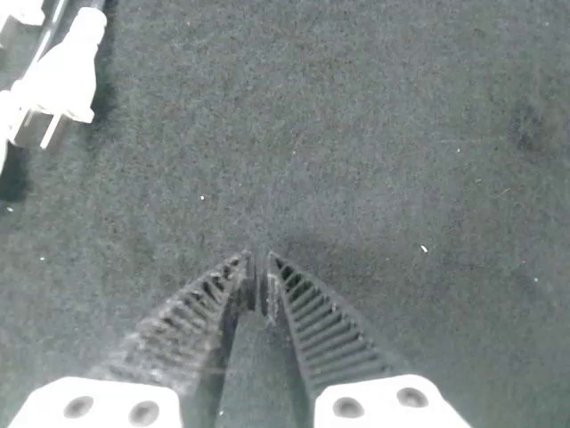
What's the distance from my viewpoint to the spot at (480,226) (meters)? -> Approx. 0.14 m.
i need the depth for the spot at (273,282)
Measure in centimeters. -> Approx. 11 cm.
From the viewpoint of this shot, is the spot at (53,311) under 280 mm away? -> Yep.
